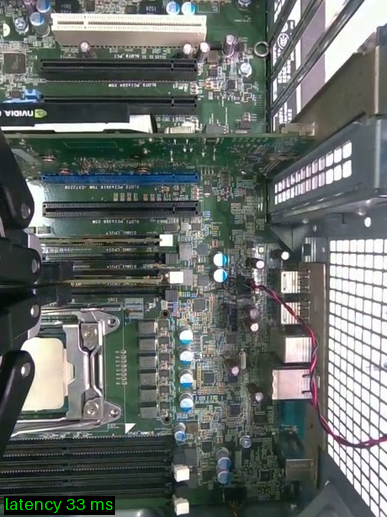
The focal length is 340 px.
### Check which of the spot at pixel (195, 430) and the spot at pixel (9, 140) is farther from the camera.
the spot at pixel (195, 430)

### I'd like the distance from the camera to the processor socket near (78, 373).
196 mm

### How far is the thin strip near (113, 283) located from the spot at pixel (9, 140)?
96 mm

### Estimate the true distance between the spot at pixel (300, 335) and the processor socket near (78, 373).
130 mm

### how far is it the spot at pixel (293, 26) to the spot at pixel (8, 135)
144 mm

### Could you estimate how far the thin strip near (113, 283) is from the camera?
200 mm

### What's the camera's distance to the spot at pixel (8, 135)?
126 mm

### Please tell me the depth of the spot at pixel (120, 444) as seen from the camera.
200 mm

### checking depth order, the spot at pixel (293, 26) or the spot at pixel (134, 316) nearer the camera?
the spot at pixel (293, 26)

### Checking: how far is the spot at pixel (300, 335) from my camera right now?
184 mm

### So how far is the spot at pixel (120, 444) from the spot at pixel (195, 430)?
46 mm

